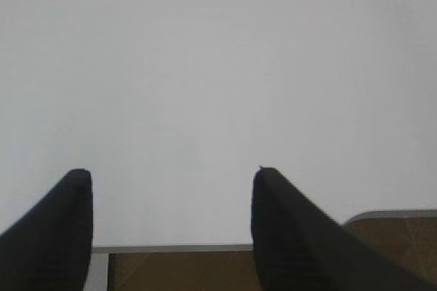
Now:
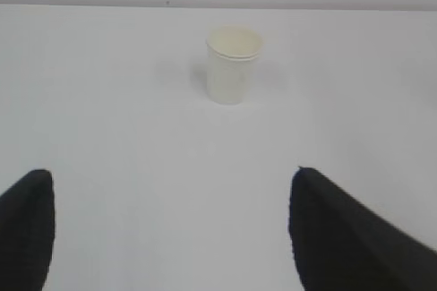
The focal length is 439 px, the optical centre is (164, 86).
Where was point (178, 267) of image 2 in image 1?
[207, 128]
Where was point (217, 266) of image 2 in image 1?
[246, 127]
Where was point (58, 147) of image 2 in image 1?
[78, 14]
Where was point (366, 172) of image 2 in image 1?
[412, 32]
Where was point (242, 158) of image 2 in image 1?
[275, 22]
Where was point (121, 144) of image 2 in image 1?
[144, 10]
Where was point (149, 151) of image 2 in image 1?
[175, 17]
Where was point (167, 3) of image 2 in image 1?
out of view
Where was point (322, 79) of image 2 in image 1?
out of view
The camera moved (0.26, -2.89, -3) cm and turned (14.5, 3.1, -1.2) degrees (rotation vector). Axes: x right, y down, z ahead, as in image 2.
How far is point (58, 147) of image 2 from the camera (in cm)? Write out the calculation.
Match in image 1: (78, 14)
Lens distortion: small
Corrected for the turn = (78, 14) rotated by (-14.5, -3.1, 1.2) degrees = (54, 124)
Shift in y = 124 - 147 = -23 px
Pixels from centre = 124 - 86 = 38 px
Depth = (focal length * move down - pixels from centre * move ahead) / shift = (439 * (-2.89) - 38 * (-3)) / (-23) = (-1268.71 - (-114)) / (-23) = -1154.71 / (-23) = 50.2 cm
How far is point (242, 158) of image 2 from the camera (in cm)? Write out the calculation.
Match in image 1: (275, 22)
Lens distortion: small
Corrected for the turn = (275, 22) rotated by (-14.5, -3.1, 1.2) degrees = (250, 136)
Shift in y = 136 - 158 = -22 px
Pixels from centre = 136 - 86 = 50 px
Depth = (focal length * move down - pixels from centre * move ahead) / shift = (439 * (-2.89) - 50 * (-3)) / (-22) = (-1268.71 - (-150)) / (-22) = -1118.71 / (-22) = 50.9 cm
